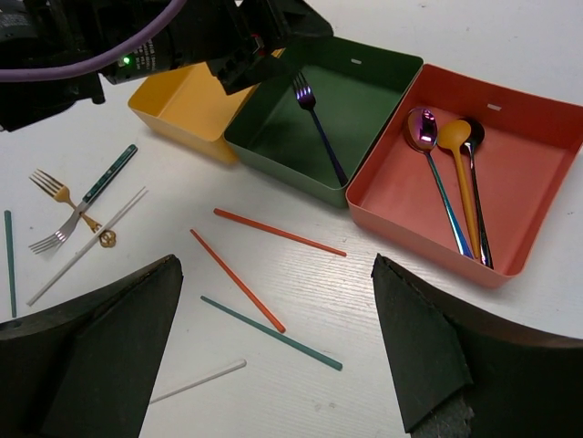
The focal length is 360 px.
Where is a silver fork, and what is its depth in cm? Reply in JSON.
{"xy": [64, 233], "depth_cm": 53.6}
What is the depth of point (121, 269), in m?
0.49
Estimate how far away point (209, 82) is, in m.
0.58
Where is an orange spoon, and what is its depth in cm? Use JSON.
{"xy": [454, 132], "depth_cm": 42.5}
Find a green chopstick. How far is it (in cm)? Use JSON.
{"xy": [306, 350], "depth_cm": 39.0}
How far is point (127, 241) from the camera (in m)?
0.50
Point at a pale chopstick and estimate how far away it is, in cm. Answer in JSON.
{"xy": [140, 193], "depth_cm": 53.0}
